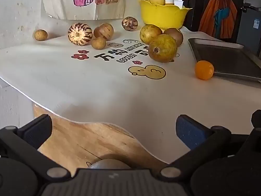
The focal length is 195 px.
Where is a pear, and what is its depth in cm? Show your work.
Pixel: (162, 48)
Opposite edges: (159, 62), (165, 34)
Apparent span = sqrt((165 - 159)**2 + (62 - 34)**2) = 29 px
True span ~ 5.5 cm
Depth = focal length * true span / apparent span = 195 * 5.5 / 29 = 37.0 cm
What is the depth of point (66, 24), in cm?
47.8
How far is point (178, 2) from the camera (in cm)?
72.8
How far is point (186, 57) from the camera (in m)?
0.425
